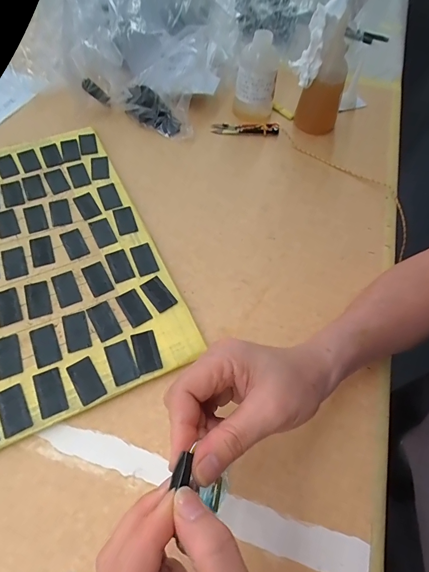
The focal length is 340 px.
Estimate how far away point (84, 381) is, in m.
0.323
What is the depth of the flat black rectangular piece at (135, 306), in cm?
36.6
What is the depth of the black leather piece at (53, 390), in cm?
31.8
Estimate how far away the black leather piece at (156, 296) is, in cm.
37.6
